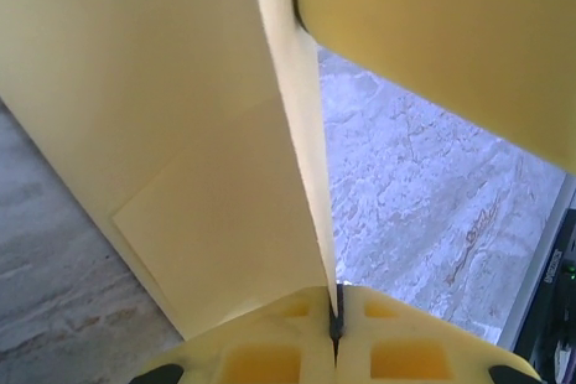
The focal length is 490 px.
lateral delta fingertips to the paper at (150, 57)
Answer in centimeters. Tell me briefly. I'd say 3 cm to the left.
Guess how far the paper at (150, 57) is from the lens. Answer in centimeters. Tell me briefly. 7 cm, roughly.
